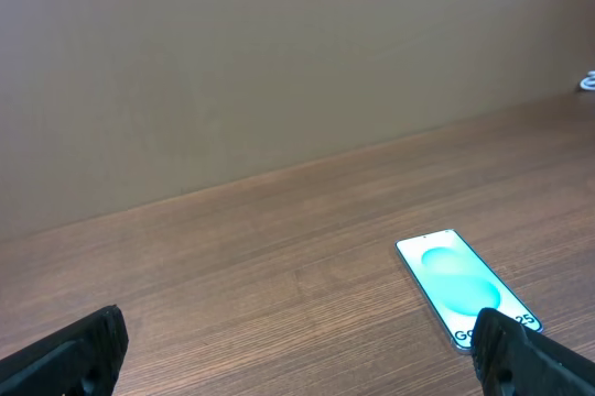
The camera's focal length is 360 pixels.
Are the gripper fingertips closer than 20 inches to the phone?
yes
